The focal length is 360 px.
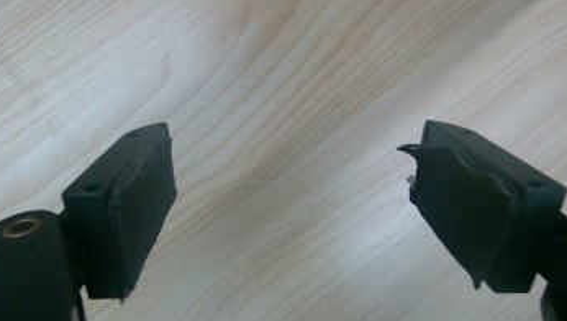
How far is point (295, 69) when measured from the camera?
182 millimetres

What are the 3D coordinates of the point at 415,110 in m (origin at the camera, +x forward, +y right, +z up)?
(0.183, 0.067, 0.026)

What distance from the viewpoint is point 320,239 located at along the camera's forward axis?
17.5cm

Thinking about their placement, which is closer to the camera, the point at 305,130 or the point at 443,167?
the point at 443,167

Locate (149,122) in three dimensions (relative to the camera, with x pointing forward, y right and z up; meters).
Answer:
(0.176, -0.067, 0.019)

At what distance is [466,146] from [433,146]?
11 millimetres

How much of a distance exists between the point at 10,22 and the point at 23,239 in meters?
0.17

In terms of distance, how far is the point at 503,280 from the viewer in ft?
0.26

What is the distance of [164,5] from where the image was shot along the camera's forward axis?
0.18m

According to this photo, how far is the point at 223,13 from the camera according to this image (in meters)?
0.18

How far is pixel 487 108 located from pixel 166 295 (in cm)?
18.6

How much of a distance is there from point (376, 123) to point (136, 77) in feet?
0.41

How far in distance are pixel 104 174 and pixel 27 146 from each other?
130 mm

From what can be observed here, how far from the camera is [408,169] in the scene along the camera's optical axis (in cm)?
18.0

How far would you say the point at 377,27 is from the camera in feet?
0.61

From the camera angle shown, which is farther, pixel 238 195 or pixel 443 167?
pixel 238 195

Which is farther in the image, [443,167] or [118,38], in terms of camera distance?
[118,38]

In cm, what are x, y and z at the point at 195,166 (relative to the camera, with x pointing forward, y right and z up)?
(17.5, -4.3, -0.3)

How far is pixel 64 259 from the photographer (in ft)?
0.20

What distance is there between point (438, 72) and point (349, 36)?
0.163ft

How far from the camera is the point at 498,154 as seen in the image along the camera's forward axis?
8.5cm
